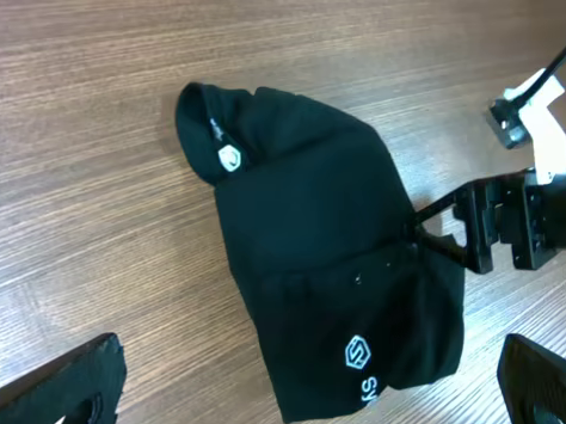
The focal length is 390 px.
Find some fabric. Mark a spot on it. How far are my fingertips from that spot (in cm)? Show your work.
Where the fingertips would meet: at (310, 353), depth ≈ 9.5 cm
Fabric: at (352, 294), depth ≈ 27.3 cm
Forward = object depth − fingertip depth = 27.3 − 9.5 = 17.8 cm
Right of the fingertips ≈ 2.8 cm
Down from the fingertips ≈ 2.1 cm
Distance = √(forward² + right² + down²) = √(17.8² + 2.8² + 2.1²) = 18.1 cm
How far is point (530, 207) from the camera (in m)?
0.258
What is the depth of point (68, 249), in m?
0.252
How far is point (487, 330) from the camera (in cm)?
40.7
